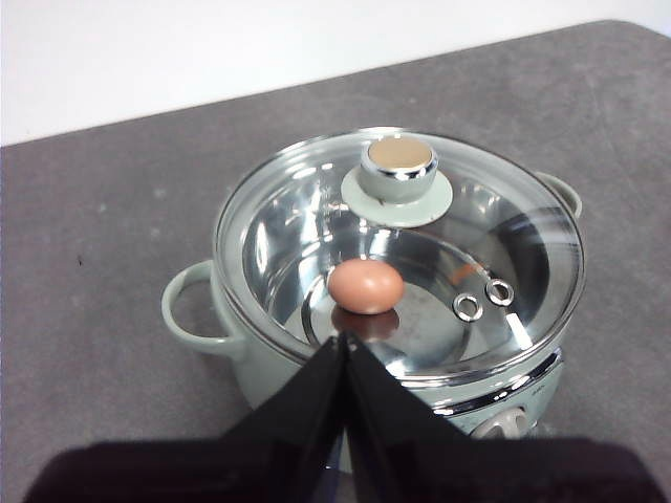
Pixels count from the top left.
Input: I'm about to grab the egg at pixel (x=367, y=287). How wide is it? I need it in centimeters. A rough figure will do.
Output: Side to side, the width of the egg at pixel (x=367, y=287) is about 4 centimeters.
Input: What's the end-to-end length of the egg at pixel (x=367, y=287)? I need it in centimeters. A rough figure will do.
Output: In real life, the egg at pixel (x=367, y=287) is about 6 centimeters long.
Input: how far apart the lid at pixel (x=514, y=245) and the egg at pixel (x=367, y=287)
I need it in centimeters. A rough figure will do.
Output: The direct distance between the lid at pixel (x=514, y=245) and the egg at pixel (x=367, y=287) works out to 11 centimeters.
